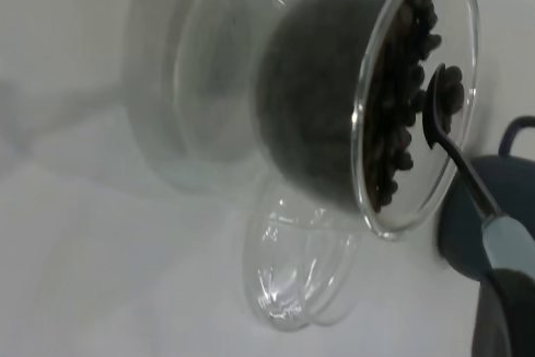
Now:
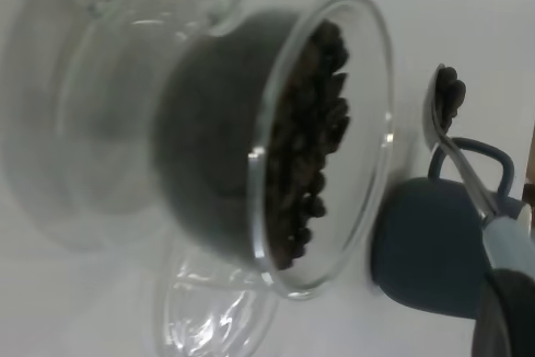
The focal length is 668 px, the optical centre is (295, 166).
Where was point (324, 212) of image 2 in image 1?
[411, 166]
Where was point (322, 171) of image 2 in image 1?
[408, 129]
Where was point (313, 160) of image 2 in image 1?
[401, 118]
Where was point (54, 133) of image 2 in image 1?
[168, 85]
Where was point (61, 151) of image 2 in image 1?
[174, 102]
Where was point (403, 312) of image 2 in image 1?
[468, 286]
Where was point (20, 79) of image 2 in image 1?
[143, 35]
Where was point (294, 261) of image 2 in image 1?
[382, 208]
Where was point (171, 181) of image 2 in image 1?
[273, 129]
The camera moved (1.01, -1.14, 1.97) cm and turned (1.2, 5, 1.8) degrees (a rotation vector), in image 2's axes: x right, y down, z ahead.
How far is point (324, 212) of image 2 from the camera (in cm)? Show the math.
Same point in image 1: (411, 166)
Lens distortion: small
Without the rotation = (411, 166) rotated by (-1.2, -5, -1.8) degrees = (352, 177)
Parallax in y = 177 - 212 = -35 px
Pixels from centre = 177 - 166 = 11 px
Depth = (focal length × move down - pixels from centre × move ahead) / parallax = (668 × (-1.14) - 11 × 1.97) / (-35) = (-761.52 - 21.67) / (-35) = -783.19 / (-35) = 22.4 cm
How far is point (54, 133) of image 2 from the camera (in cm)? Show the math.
Same point in image 1: (168, 85)
Lens distortion: small
Without the rotation = (168, 85) rotated by (-1.2, -5, -1.8) degrees = (104, 103)
Parallax in x = 104 - 54 = 50 px
Pixels from centre = 104 - 295 = -191 px
Depth = (focal length × move right - pixels from centre × move ahead) / parallax = (668 × 1.01 - (-191) × 1.97) / 50 = (674.68 - (-376.27)) / 50 = 1050.95 / 50 = 21.0 cm
